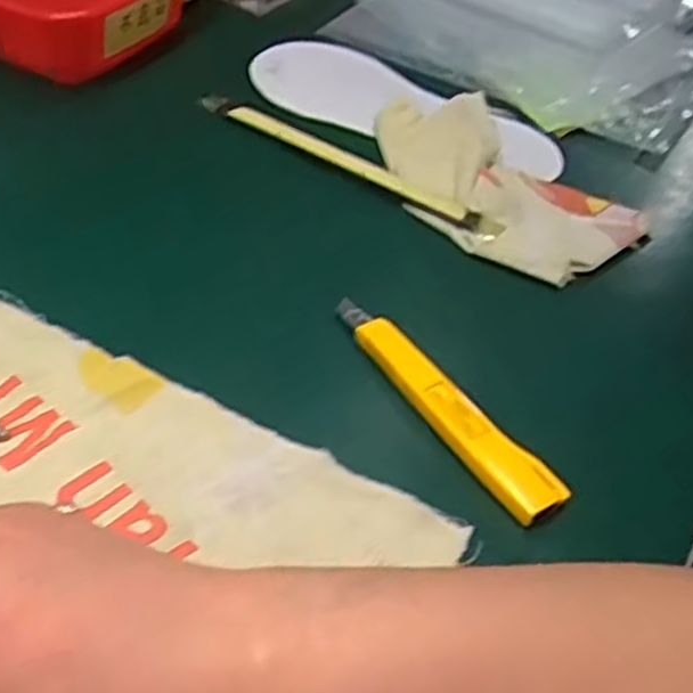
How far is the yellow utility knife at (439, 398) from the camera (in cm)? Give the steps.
Opposite edges: (343, 298), (548, 511)
Actual span across the view: about 12.3 cm
Span in the image = sqrt((548 - 343)^2 + (511 - 298)^2) = 296 px
Focal length: about 870 px
Distance from the camera = focal length * actual span / span in the image = 870 * 12.3 / 296 = 36.2 cm
